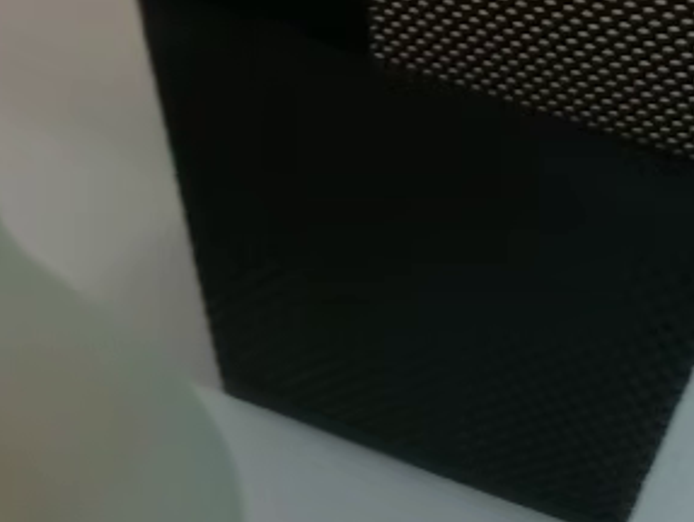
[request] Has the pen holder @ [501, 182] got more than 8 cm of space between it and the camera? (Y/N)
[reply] Y.
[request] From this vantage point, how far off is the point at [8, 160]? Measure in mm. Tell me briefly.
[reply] The point at [8, 160] is at a depth of 277 mm.
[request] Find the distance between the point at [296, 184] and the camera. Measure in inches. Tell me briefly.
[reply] The estimated depth of the point at [296, 184] from the camera is 7.1 in.
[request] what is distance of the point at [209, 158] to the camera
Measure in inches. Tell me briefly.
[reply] Seen from the camera, the point at [209, 158] lies at a depth of 7.2 in.
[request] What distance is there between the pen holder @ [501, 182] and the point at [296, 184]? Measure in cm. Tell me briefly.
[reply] The real-world distance between the pen holder @ [501, 182] and the point at [296, 184] is approximately 3.0 cm.
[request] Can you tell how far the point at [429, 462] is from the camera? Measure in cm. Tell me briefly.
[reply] The camera is separated from the point at [429, 462] by 24.2 cm.
